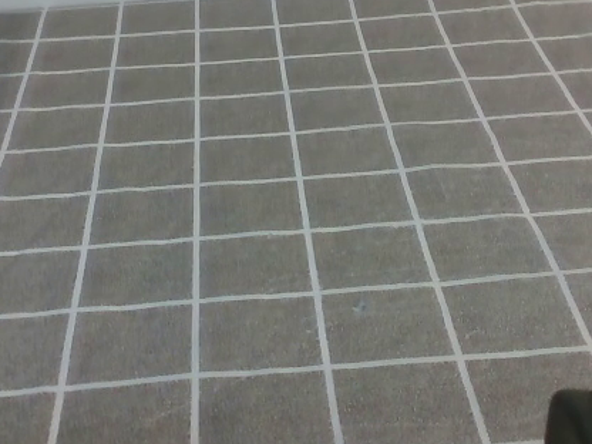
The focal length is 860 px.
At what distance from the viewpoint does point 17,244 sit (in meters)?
0.392

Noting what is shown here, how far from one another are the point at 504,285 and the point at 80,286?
181 millimetres

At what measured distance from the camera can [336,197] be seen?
41.7 cm

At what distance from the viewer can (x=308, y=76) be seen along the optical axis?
50.9 cm

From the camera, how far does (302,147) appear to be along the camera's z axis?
1.477ft

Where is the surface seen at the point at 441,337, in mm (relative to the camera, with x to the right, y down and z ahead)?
(58, 46, 344)

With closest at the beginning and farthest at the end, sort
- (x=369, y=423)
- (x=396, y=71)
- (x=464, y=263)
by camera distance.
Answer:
(x=369, y=423) → (x=464, y=263) → (x=396, y=71)

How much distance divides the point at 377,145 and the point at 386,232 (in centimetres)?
7.1

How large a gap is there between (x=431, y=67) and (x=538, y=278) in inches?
7.30

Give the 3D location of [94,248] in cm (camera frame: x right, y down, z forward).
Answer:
(-9.2, 1.2, 38.9)

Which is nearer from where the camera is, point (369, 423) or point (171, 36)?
point (369, 423)

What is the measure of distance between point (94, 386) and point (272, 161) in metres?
0.162

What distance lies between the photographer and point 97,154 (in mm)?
448

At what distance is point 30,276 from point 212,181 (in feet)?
0.335

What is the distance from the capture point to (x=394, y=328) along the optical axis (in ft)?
1.142

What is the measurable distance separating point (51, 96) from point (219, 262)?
7.12 inches

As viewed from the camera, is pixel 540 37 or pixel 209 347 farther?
pixel 540 37

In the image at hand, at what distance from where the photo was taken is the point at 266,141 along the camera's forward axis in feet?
1.495

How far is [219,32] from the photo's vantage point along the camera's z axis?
0.555 meters

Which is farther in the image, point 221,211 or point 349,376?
point 221,211

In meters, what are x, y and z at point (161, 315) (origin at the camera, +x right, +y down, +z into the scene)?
(-0.056, 0.039, 0.355)

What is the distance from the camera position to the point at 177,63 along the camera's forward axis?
524 millimetres

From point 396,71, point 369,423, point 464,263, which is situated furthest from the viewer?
point 396,71
